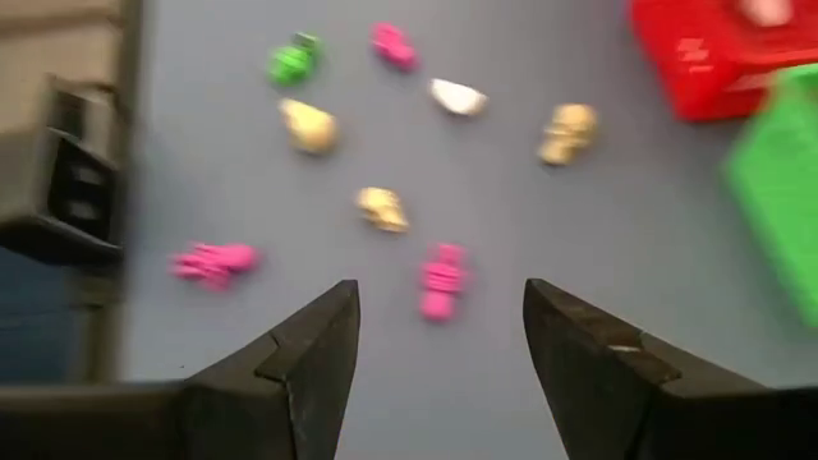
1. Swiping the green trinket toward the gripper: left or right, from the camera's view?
right
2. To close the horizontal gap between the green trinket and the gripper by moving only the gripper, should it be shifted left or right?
left
